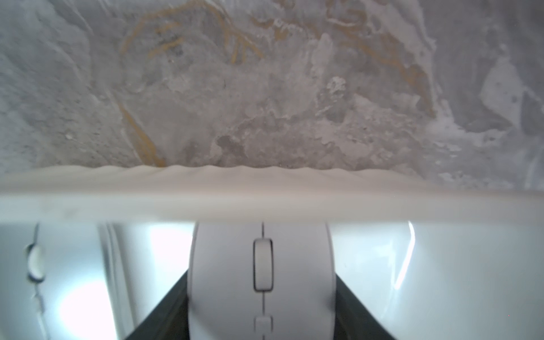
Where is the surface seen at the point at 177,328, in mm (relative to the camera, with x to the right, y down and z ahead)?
(-29, 53, 67)

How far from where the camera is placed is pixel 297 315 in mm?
66

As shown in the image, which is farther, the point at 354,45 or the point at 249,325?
the point at 354,45

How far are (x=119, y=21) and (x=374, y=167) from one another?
0.14m

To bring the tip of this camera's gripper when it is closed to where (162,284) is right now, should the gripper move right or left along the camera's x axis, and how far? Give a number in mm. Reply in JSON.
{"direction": "left", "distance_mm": 58}

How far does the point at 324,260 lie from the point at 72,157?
0.13 m

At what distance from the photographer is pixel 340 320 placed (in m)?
0.07

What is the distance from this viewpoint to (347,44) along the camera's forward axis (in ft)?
0.30

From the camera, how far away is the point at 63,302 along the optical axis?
93 millimetres

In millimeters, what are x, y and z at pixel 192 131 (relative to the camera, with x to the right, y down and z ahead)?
(-35, -17, 99)

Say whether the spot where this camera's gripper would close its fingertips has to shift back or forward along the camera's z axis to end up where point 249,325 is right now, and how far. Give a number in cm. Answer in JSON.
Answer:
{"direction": "back", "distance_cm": 3.0}

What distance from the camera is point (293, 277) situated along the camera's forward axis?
68mm

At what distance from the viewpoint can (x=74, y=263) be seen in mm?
93

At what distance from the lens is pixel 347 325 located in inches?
2.55

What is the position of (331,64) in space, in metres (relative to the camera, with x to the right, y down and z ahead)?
(0.035, -0.047, 0.093)

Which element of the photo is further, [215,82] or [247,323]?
[215,82]

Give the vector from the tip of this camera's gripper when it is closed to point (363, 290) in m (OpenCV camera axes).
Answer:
(0.065, 0.023, 0.026)

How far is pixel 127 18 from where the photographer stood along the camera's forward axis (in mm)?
86

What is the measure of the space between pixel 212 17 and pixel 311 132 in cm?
6.9

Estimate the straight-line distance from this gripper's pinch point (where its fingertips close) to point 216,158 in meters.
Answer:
0.06

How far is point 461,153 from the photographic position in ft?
0.35

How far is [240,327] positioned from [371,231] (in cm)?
8.6
